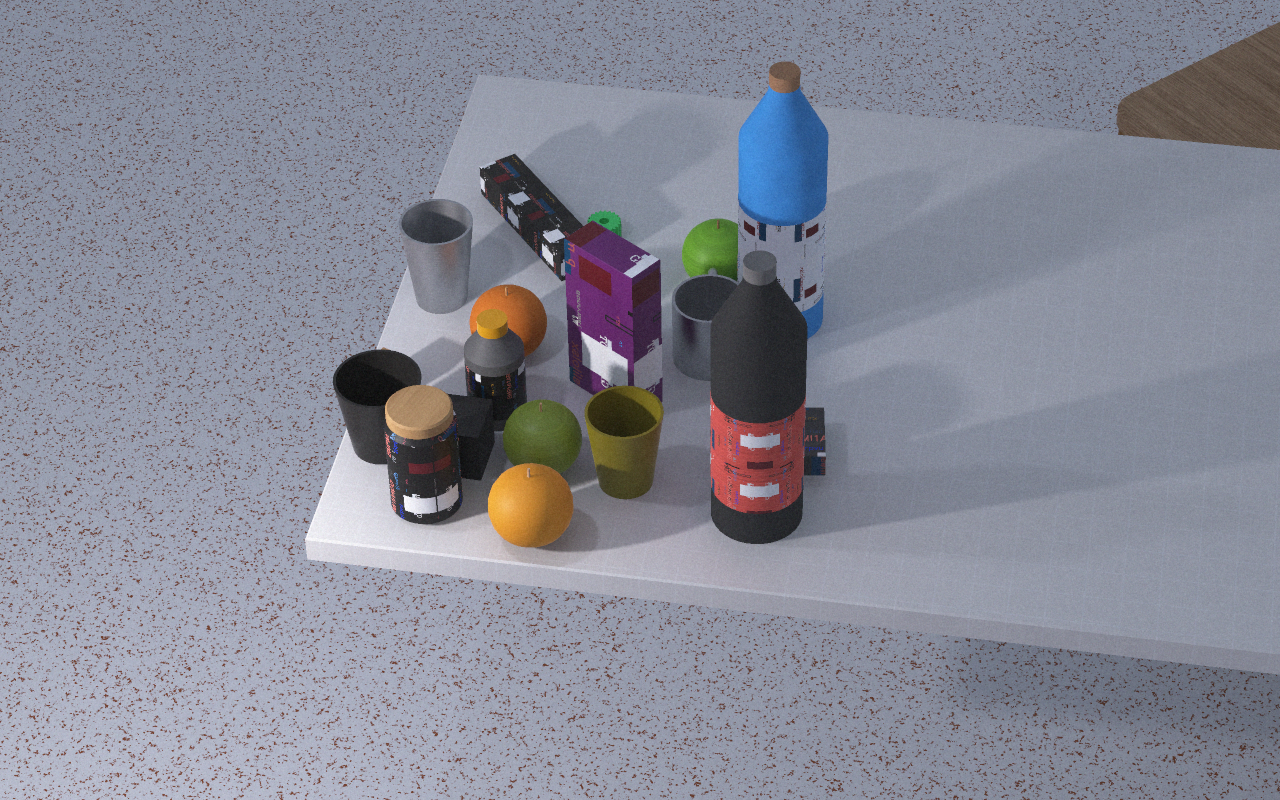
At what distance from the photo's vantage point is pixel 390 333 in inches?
122.85

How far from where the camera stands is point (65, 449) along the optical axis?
3.925 m

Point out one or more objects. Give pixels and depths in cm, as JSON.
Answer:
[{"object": "cup", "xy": [624, 439], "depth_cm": 286.4}]

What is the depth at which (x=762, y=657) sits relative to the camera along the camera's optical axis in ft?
11.914

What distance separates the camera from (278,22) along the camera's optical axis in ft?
15.196

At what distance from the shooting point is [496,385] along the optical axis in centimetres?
296.6

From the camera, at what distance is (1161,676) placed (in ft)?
11.804

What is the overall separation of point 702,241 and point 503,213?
25.1 cm

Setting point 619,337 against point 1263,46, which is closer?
point 619,337

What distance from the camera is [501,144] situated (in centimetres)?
335.6

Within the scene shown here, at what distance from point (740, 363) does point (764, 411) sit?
0.060 m

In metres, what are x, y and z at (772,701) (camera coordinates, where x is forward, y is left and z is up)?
(3.579, -0.156, -0.355)

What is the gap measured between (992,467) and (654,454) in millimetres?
333

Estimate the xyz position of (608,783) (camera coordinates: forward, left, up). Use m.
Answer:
(3.488, 0.036, -0.440)

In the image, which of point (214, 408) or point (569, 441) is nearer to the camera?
point (569, 441)

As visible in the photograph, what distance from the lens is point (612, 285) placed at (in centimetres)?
291.9

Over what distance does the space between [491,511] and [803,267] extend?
424 millimetres

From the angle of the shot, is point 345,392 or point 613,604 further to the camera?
point 613,604
